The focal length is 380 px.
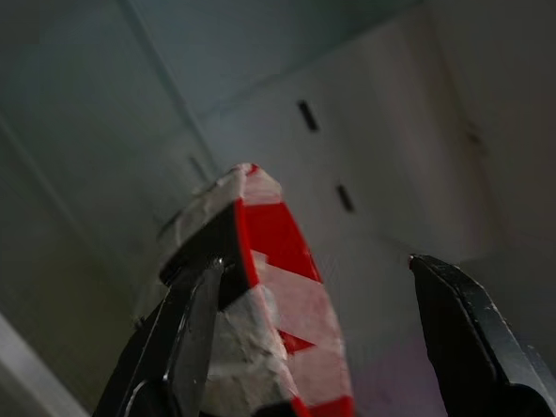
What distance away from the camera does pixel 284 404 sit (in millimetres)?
97

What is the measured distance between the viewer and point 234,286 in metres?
0.108

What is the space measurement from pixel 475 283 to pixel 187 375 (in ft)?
0.215

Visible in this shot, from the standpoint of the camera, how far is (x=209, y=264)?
98 millimetres

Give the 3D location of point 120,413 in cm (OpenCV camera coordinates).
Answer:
(-2.6, 3.3, 6.2)

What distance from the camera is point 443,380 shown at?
0.280 feet

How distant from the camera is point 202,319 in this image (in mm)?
89

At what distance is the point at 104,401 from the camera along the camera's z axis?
6.4 cm

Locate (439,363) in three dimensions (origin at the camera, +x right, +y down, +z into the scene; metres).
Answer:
(0.038, 0.036, 0.088)

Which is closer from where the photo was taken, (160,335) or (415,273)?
(160,335)

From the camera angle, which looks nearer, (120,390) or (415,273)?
(120,390)

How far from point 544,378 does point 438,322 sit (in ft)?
0.082

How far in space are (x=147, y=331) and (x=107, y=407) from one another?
0.050ft

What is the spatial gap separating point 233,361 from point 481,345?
0.221 feet

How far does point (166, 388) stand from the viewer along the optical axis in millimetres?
67

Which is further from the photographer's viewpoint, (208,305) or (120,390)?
(208,305)

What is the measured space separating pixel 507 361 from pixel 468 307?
13 mm

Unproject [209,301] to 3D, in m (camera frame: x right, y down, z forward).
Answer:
(-0.017, 0.023, 0.096)

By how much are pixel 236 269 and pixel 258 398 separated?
3.7 cm

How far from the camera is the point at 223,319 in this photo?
0.111 m

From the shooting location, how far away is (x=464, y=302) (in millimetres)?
79
